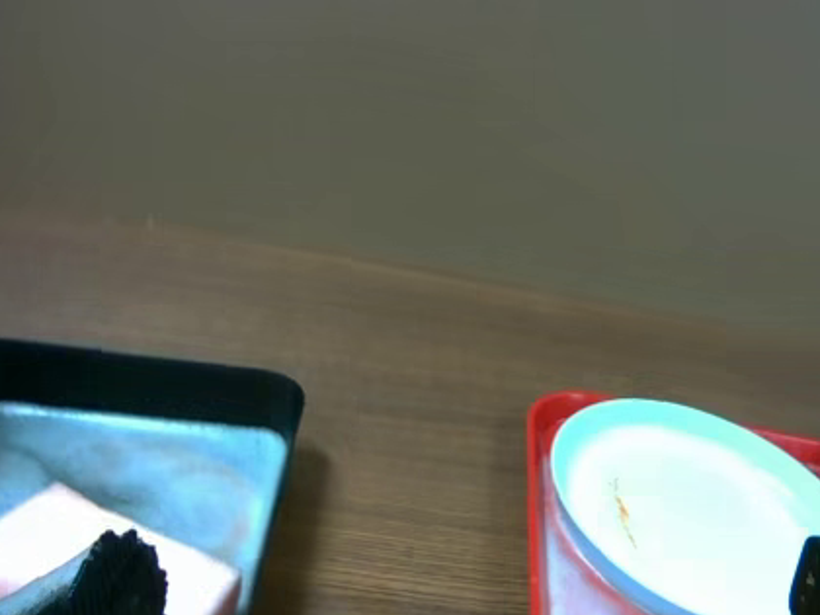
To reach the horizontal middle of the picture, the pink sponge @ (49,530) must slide right.
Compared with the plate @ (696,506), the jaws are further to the left in the image.
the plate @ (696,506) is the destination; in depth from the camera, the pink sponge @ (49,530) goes farther
